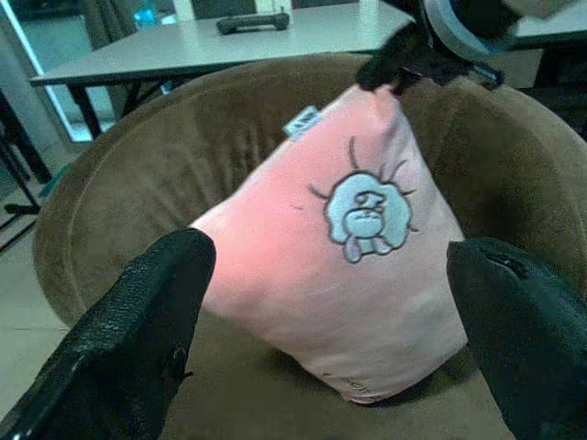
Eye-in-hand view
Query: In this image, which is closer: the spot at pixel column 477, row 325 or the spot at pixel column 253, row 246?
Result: The spot at pixel column 477, row 325
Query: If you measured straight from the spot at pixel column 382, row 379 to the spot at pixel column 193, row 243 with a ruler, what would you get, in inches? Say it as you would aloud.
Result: Sixteen inches
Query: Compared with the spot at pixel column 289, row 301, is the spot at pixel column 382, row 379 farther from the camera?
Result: Yep
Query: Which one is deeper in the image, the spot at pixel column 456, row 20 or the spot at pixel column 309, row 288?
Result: The spot at pixel column 309, row 288
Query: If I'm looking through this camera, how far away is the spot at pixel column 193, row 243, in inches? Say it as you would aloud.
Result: Three inches
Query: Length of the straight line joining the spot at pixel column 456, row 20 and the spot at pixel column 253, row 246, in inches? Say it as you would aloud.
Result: Nine inches
